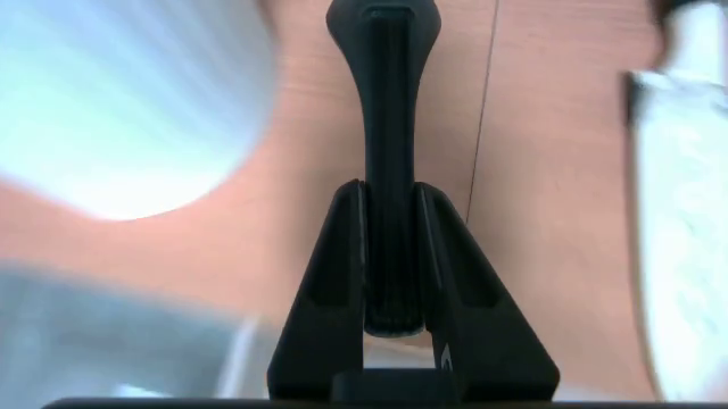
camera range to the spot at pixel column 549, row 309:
18.8 cm
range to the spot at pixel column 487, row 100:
22.8 cm
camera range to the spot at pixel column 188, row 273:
21.8 cm
